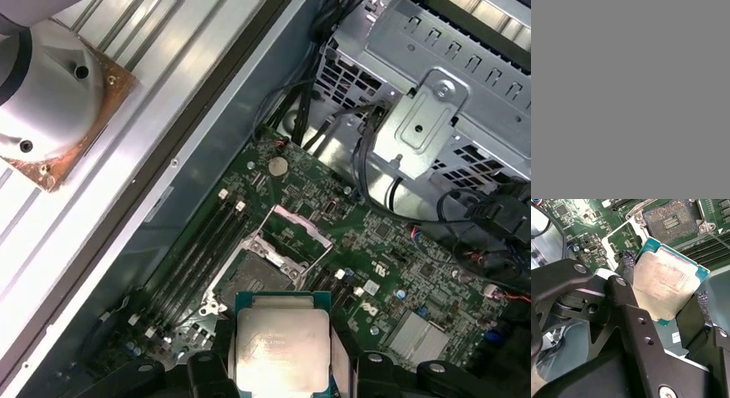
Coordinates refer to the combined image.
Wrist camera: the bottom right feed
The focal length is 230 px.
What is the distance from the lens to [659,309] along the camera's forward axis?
153 mm

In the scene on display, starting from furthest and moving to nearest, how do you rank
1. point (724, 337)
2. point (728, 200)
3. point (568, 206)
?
point (568, 206) > point (728, 200) > point (724, 337)

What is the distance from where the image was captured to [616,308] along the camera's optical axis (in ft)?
0.307

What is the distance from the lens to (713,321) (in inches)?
9.93

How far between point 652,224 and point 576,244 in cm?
10.9

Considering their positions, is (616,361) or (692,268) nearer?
(616,361)

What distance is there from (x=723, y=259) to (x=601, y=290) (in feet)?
0.848

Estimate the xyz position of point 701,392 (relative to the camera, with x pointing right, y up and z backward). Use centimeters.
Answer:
(2.5, -3.3, -7.7)

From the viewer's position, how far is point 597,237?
12.40 inches

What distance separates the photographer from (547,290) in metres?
0.083

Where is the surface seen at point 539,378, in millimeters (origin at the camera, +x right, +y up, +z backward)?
(-26, -23, -66)

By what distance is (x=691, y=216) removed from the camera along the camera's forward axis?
286 mm

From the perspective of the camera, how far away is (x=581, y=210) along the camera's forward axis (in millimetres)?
296

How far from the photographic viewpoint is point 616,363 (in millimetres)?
72

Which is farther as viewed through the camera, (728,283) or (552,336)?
(552,336)

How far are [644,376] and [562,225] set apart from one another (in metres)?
0.289

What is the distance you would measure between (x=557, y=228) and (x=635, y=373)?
0.910ft
